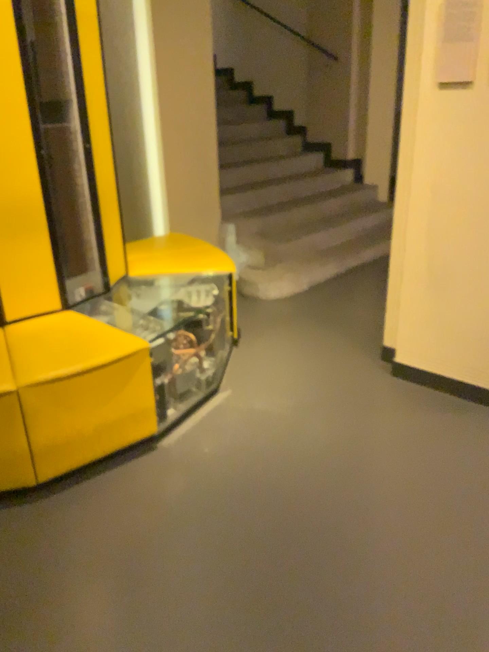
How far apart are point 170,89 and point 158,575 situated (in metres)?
3.16

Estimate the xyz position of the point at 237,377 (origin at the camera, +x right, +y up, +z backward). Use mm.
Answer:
(-35, -309, -2920)

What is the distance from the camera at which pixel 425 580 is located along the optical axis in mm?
1678

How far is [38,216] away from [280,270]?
7.26 ft

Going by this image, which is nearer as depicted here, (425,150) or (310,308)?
(425,150)

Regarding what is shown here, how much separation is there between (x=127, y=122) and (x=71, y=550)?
9.42ft

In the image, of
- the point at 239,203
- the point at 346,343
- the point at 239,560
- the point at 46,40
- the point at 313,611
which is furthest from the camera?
the point at 239,203

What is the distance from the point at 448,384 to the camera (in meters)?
2.66

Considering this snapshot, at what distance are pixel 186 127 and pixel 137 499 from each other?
272 cm

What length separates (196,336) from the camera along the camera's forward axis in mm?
2783

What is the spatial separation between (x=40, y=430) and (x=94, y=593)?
2.00 ft

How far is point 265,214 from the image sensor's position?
4.80m

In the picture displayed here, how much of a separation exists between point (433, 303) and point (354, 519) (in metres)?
1.16

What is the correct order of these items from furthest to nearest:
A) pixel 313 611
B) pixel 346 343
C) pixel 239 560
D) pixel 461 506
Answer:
pixel 346 343 > pixel 461 506 > pixel 239 560 > pixel 313 611

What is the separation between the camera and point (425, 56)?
89.7 inches

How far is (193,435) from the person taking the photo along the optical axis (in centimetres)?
244

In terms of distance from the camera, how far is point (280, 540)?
1849mm

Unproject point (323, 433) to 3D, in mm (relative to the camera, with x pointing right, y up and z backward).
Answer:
(353, -503, -2422)

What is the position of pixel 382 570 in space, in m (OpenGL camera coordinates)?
(0.43, -0.79, -1.72)

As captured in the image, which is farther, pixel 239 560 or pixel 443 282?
pixel 443 282

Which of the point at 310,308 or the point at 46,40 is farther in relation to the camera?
the point at 310,308

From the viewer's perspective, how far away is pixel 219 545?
1833 mm

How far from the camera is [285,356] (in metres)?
3.12
